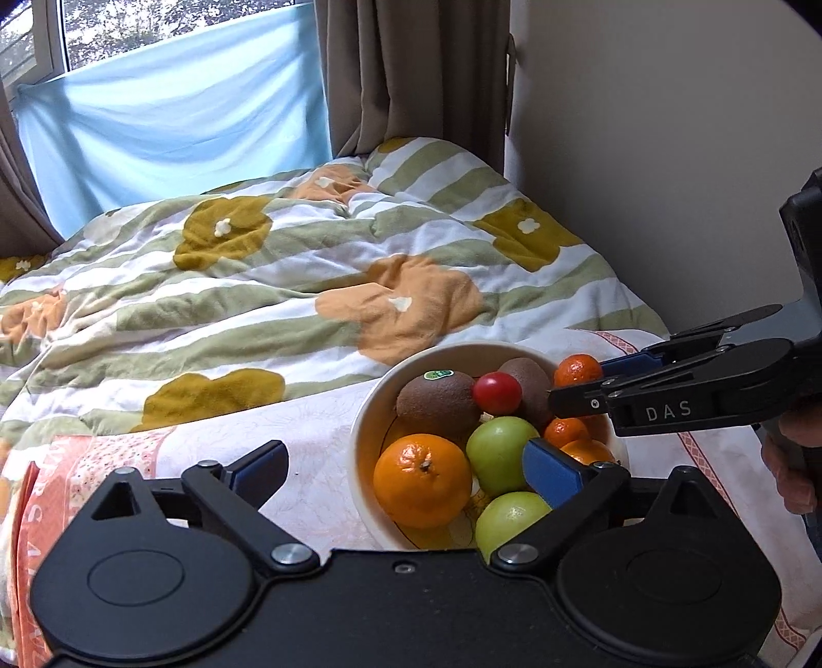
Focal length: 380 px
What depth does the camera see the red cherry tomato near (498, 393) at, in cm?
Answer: Around 25.3 cm.
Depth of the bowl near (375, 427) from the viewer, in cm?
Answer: Around 27.3 cm.
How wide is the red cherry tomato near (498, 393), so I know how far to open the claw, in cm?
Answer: Around 3.3 cm.
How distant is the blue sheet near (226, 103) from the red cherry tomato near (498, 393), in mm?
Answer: Around 1341 mm.
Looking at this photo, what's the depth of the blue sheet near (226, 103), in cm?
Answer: Around 99.5 cm.
